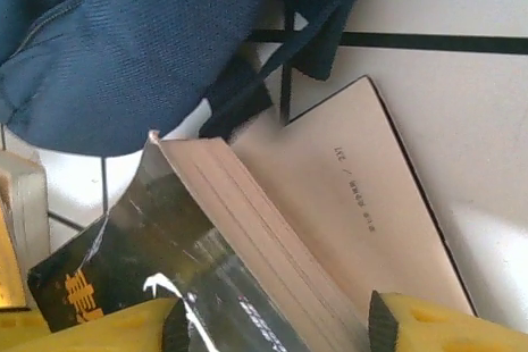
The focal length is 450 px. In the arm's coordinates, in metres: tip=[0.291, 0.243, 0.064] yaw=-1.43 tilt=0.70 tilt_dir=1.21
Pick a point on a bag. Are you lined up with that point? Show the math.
Bag: pixel (86, 7)
Where the gripper would land if it went straight down: (377, 248)
Error right in the image ≈ -0.045 m
Error up in the image ≈ 0.067 m
Image right, in the arm's axes = (cos(yaw), sin(yaw)) = (cos(-1.43), sin(-1.43)) = (0.140, -0.990)
Image up, in the arm's axes = (-sin(yaw), cos(yaw)) = (0.990, 0.140)
Move = error right * image right + error up * image up = -0.045 * (0.140, -0.990) + 0.067 * (0.990, 0.140) = (0.060, 0.054) m
New position = tip + move = (0.291, 0.243) + (0.060, 0.054) = (0.351, 0.297) m
Distance to move = sqrt(0.060^2 + 0.054^2) = 0.081 m
Lined up (within 0.02 m)? 0.081 >= 0.02, so no
